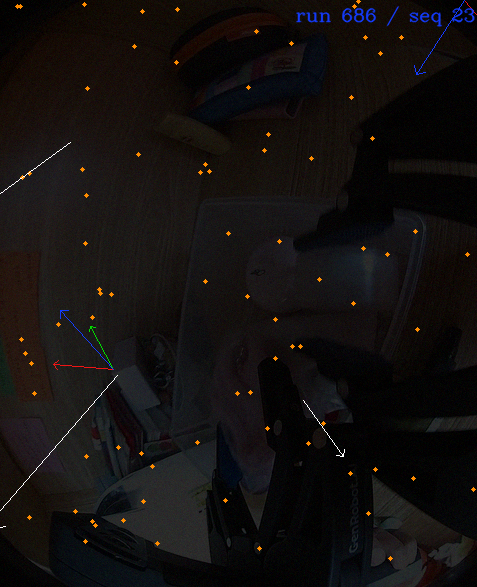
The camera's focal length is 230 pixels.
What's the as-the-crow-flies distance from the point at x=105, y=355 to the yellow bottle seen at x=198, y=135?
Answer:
They're about 31.2 cm apart.
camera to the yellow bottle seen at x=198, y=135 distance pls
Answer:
It's roughly 21.9 cm from the lens.
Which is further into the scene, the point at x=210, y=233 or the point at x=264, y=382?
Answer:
The point at x=210, y=233 is the more distant one.
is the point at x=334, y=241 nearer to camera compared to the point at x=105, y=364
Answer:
Yes.
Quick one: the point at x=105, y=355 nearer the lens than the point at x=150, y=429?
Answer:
No.
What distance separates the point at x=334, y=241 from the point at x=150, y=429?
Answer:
Around 27.9 cm, point to point.
